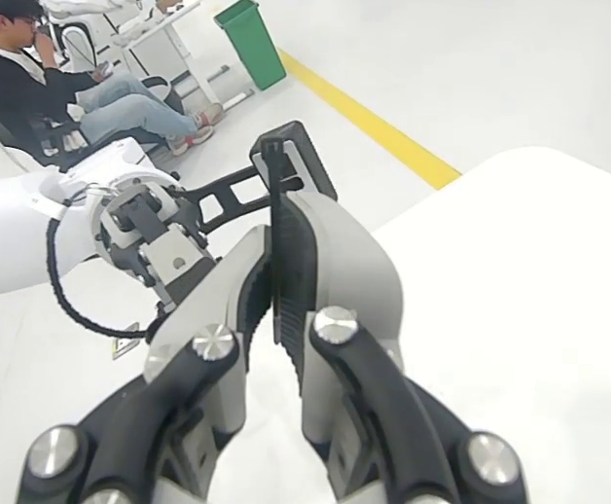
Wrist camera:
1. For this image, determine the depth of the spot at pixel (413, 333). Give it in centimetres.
43 cm
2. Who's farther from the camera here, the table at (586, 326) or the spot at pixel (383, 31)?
the spot at pixel (383, 31)
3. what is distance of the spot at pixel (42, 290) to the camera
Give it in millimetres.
2188 mm
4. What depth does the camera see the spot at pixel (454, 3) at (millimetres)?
2269 mm
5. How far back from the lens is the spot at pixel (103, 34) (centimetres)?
234 cm
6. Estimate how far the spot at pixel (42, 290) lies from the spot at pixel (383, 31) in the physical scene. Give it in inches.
92 in
